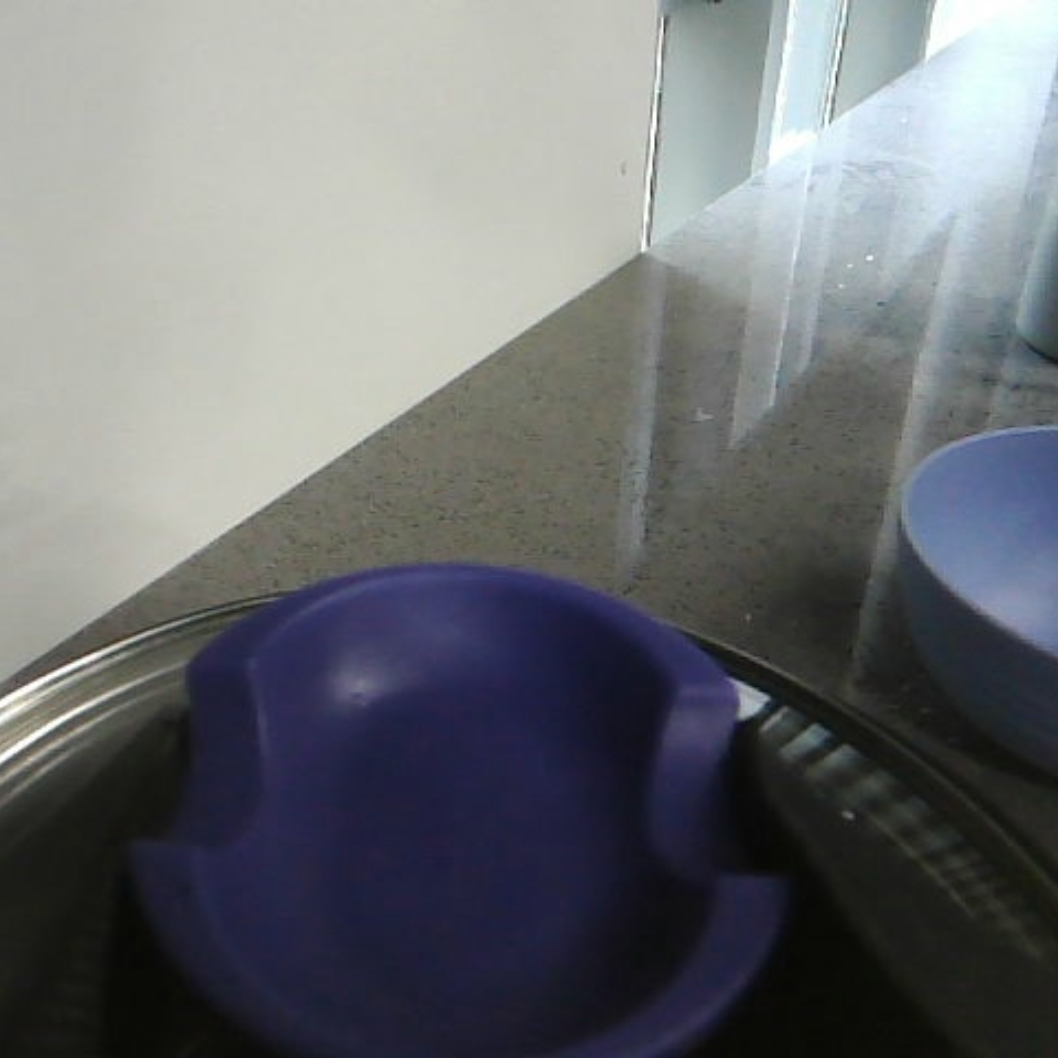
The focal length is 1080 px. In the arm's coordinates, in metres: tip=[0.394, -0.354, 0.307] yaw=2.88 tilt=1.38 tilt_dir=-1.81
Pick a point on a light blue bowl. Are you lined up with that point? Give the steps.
Light blue bowl: pixel (1030, 527)
Where the gripper would land if lowered straight down: (451, 793)
Gap right in the picture ~ 0.200 m
Gap up in the picture ~ 0.241 m
Picture right, in the arm's axes = (cos(yaw), sin(yaw)) = (cos(2.88), sin(2.88)) = (-0.966, 0.259)
Picture up, in the arm's axes = (-sin(yaw), cos(yaw)) = (-0.259, -0.966)
Move = gap right * picture right + gap up * picture up = 0.200 * (-0.966, 0.259) + 0.241 * (-0.259, -0.966) = (-0.256, -0.181) m
Target = tip + move = (0.394, -0.354) + (-0.256, -0.181) = (0.138, -0.535) m
Distance to move = sqrt((-0.256)**2 + (-0.181)**2) = 0.314 m
Lined up (within 0.02 m)? 0.314 >= 0.02, so no
